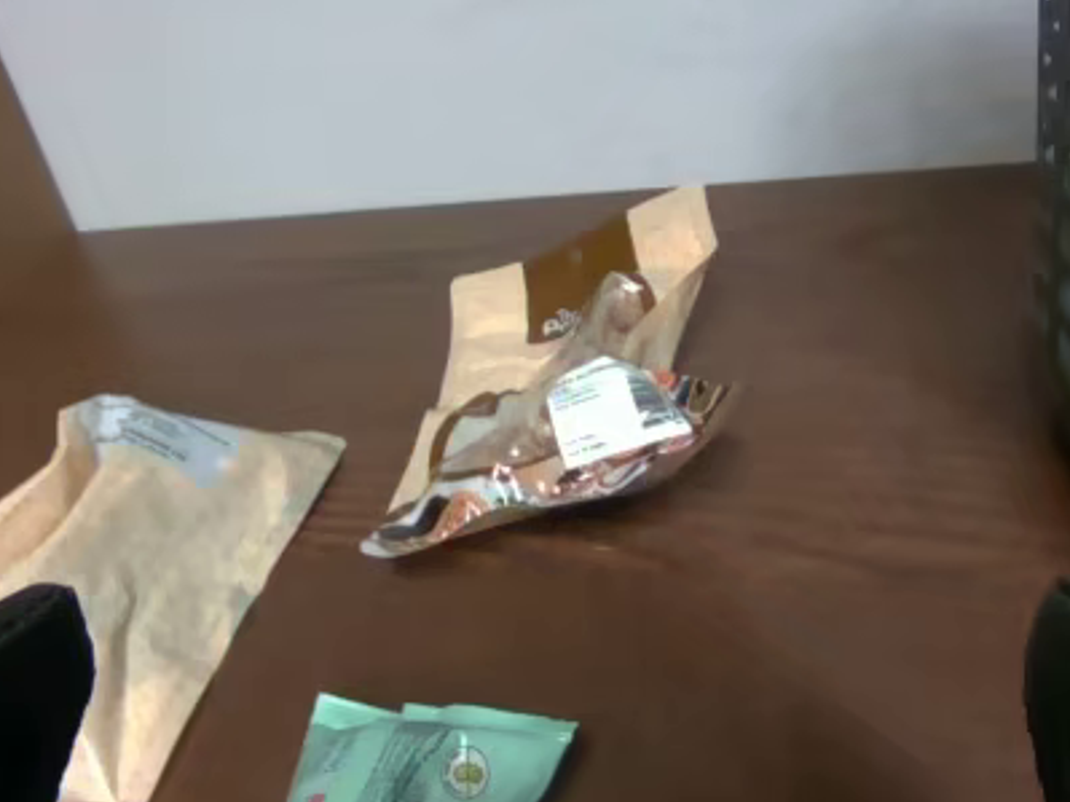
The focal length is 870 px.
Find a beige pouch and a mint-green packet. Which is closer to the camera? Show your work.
Beige pouch: pixel (154, 519), depth ≈ 34.8 cm
Mint-green packet: pixel (427, 757), depth ≈ 23.2 cm
Depths: 23.2 < 34.8
Closer: mint-green packet
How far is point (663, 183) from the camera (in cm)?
62.2
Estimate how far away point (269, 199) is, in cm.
69.3
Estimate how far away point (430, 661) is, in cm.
30.6
